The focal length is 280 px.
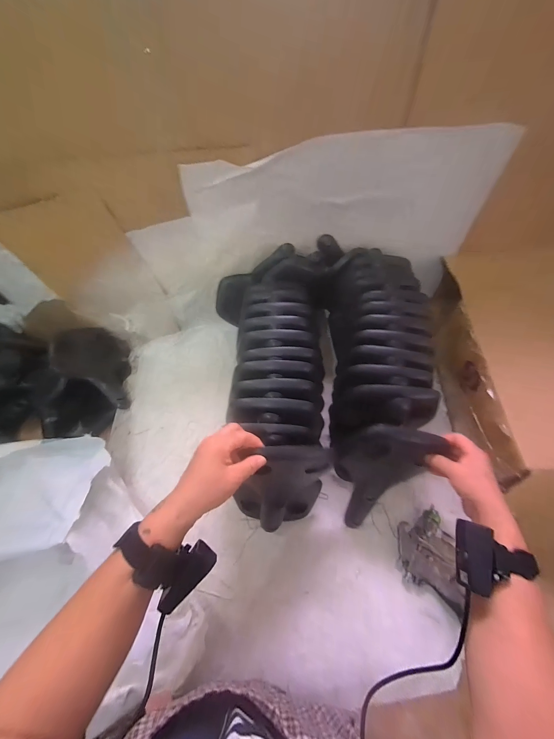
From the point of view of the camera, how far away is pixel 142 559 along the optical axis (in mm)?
279

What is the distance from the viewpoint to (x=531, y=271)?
2.088ft

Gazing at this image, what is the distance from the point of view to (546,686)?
0.845 feet

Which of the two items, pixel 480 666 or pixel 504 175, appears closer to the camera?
pixel 480 666

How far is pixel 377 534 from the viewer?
1.769 feet

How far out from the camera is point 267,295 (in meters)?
0.608

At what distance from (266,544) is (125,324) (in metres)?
0.675

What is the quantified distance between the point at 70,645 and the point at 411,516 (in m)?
0.541

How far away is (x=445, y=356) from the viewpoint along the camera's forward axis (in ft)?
2.127

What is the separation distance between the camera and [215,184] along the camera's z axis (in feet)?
1.633

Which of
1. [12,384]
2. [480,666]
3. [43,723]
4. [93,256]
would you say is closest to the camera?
[43,723]

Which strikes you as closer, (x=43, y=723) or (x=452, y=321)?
(x=43, y=723)

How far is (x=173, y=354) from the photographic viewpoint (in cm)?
78.0

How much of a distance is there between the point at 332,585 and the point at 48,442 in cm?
63.1

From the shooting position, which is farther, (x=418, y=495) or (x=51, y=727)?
(x=418, y=495)

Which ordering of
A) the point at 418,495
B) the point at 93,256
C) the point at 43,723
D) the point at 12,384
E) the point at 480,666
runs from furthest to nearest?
1. the point at 12,384
2. the point at 93,256
3. the point at 418,495
4. the point at 480,666
5. the point at 43,723

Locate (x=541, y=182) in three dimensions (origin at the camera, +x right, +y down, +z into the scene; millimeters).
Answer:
(590, -417, 618)

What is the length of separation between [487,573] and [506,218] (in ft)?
2.552

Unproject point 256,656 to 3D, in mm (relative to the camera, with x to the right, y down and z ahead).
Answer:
(-34, 475, 459)

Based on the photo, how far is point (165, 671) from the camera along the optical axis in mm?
434

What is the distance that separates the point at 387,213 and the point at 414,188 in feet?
0.210

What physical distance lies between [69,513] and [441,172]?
0.985m

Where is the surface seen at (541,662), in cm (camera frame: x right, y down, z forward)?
(25.6, 28.4, 26.8)
